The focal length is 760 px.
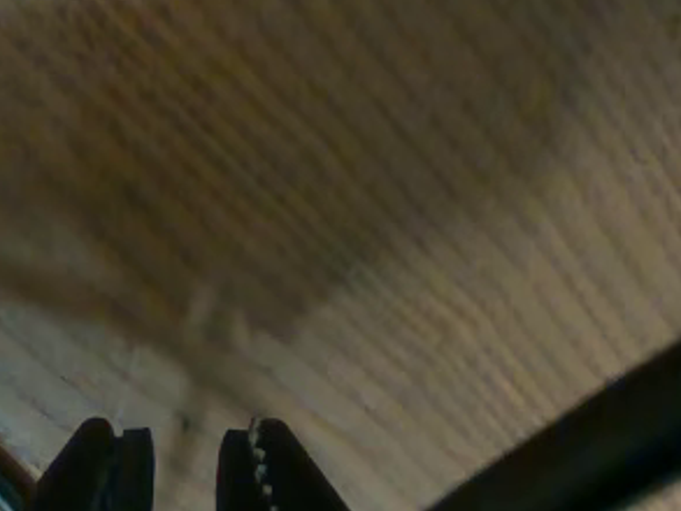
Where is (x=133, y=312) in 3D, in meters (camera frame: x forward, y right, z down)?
(0.106, -0.030, 0.008)

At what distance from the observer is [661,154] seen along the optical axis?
126 mm

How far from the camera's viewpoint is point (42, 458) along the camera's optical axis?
112 mm

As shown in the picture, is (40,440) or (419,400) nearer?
(40,440)

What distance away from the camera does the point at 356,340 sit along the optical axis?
0.400 ft

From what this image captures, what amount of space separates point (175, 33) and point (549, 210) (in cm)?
6.4

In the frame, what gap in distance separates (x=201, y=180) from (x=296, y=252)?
1.9 cm

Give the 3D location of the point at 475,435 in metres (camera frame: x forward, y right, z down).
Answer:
(0.140, 0.022, 0.031)

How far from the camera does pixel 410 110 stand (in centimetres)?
10.7

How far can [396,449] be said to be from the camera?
0.443 feet

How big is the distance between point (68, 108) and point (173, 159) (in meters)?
0.01

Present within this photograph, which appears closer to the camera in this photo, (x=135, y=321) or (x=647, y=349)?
(x=135, y=321)

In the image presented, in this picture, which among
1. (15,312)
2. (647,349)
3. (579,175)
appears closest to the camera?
(15,312)

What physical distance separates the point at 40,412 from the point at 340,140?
5.9 centimetres

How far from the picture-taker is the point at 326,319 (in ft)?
0.39

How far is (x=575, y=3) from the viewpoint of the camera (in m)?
0.11

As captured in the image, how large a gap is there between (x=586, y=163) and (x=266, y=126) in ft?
0.17

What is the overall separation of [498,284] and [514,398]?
0.02m

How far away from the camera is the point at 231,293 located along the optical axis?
0.11m

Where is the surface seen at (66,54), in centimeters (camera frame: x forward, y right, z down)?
(8.7, -3.3, -2.5)

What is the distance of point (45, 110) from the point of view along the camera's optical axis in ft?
0.29

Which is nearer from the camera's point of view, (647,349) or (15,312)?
(15,312)

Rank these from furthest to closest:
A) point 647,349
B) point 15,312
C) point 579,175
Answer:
1. point 647,349
2. point 579,175
3. point 15,312
